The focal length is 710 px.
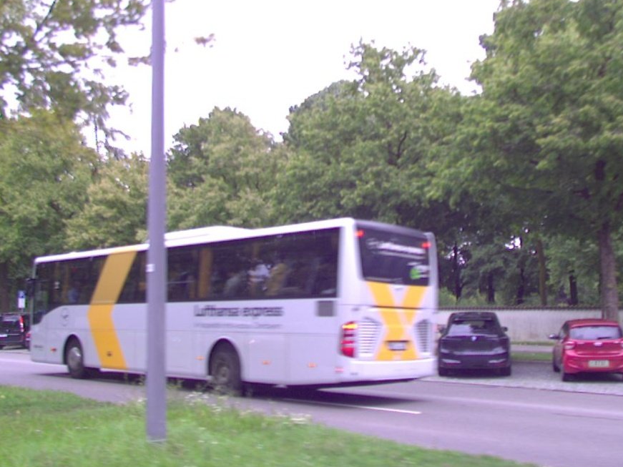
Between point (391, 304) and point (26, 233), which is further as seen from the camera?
point (26, 233)

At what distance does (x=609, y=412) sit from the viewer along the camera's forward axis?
11382 millimetres

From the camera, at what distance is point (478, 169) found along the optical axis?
19426 mm

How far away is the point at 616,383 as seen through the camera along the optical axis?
1632 cm

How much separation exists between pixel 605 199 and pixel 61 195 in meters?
29.4

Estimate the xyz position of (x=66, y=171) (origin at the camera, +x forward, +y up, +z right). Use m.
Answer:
(42.16, 3.32, -13.91)

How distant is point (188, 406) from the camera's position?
8.87 meters

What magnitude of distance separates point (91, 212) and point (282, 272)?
23924 mm

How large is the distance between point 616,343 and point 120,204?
2576 centimetres

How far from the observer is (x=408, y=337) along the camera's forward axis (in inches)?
419

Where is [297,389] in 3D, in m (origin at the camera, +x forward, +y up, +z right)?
(12.41, -2.66, -0.23)

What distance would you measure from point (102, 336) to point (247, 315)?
211 inches

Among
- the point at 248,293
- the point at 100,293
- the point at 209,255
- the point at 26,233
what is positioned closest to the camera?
the point at 248,293

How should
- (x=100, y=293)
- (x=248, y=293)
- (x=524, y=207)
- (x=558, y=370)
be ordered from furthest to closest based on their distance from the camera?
(x=524, y=207) > (x=558, y=370) > (x=100, y=293) > (x=248, y=293)

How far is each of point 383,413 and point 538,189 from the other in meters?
12.4

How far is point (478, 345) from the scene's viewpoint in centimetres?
1202

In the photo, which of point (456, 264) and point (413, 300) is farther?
point (456, 264)

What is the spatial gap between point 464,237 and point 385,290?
7.02ft

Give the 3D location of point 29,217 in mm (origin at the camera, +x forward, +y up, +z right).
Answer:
(38836, 722, -14796)

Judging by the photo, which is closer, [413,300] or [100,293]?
[413,300]

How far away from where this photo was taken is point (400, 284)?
10758mm

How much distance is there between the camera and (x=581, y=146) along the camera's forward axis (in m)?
17.4

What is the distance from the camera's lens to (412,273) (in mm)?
10803
